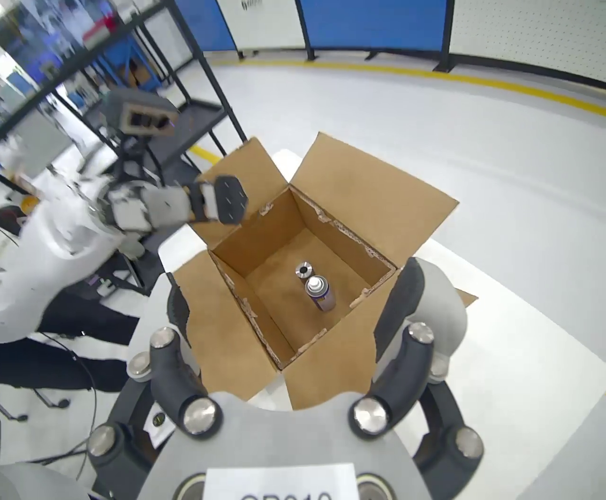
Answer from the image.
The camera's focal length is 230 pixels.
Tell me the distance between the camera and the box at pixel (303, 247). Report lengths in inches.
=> ~23 in
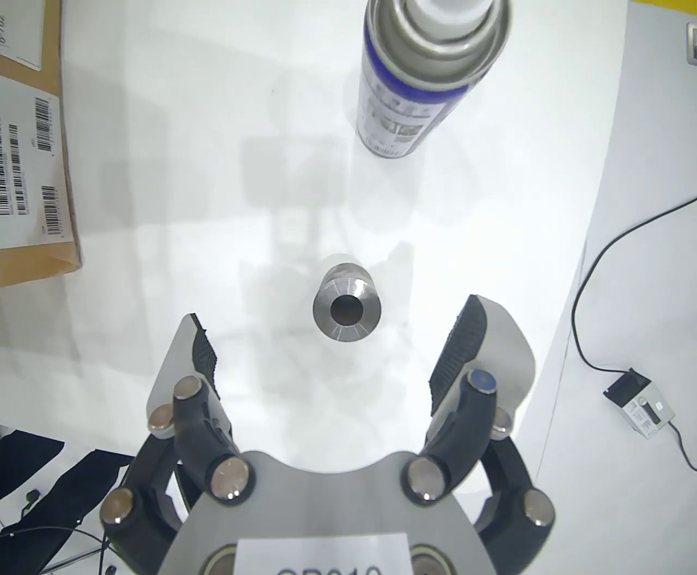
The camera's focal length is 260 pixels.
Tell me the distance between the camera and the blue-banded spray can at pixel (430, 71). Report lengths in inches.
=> ~3 in
